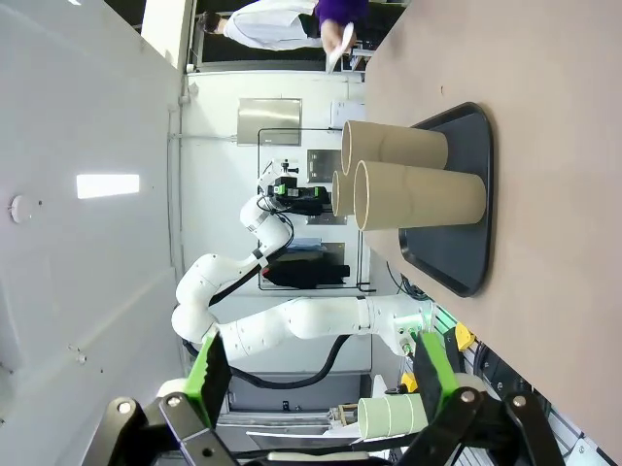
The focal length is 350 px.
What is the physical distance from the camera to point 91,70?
206.2cm

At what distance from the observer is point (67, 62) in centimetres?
174.1

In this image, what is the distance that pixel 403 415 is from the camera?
61.9 cm

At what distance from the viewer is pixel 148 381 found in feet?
9.849

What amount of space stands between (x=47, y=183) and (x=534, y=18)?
2.390 meters

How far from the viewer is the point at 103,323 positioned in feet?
7.729

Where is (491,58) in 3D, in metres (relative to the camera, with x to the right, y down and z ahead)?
(0.216, -0.228, 0.357)

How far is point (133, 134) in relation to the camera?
2.905 metres

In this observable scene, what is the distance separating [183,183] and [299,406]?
11.369ft

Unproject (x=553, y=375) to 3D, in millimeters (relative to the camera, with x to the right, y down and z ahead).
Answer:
(228, 127, 268)

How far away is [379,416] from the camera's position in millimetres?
619

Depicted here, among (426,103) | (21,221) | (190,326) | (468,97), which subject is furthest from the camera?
(21,221)

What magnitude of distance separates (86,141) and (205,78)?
2365 mm

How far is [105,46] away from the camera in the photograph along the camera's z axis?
2.186 metres

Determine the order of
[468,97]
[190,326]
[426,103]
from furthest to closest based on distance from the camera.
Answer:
[190,326]
[426,103]
[468,97]

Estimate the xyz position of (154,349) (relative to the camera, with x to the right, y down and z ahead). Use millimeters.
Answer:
(-1651, 1092, 3229)

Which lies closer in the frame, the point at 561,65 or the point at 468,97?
the point at 561,65

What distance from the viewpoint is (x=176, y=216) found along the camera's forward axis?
402.8 centimetres

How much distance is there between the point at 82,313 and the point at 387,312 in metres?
2.181

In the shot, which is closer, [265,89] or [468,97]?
[468,97]

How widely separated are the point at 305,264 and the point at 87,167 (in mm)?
2507

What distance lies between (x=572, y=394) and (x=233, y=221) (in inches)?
165.50
